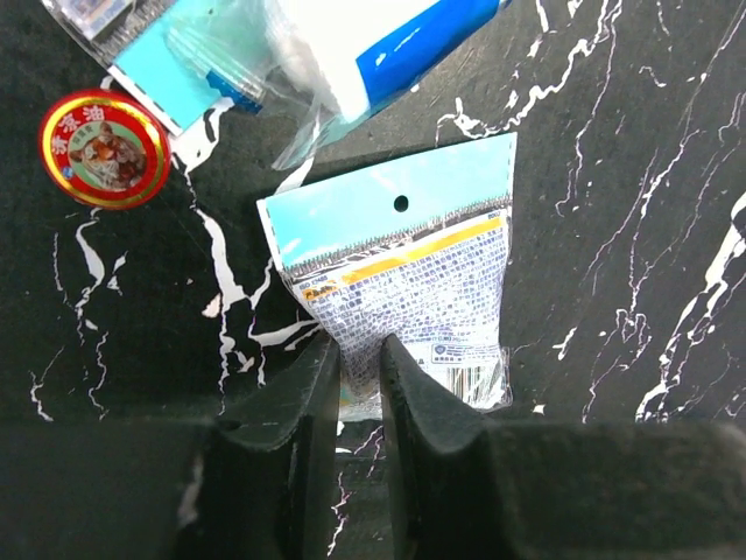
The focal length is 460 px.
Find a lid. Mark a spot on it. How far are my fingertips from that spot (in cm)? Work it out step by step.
Where the fingertips would meet: pixel (359, 341), depth ≈ 14.9 cm
Lid: pixel (101, 145), depth ≈ 9.8 cm
Ahead = object depth - fingertip depth = 9.8 - 14.9 = -5.1 cm
Right of the fingertips ≈ -5.5 cm
Down from the fingertips ≈ -4.9 cm
Distance = sqrt(ahead^2 + right^2 + down^2) = sqrt((-5.1)^2 + (-5.5)^2 + (-4.9)^2) = 9.0 cm
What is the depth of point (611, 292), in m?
0.184
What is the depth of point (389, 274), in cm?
13.3
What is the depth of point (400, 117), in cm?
12.5
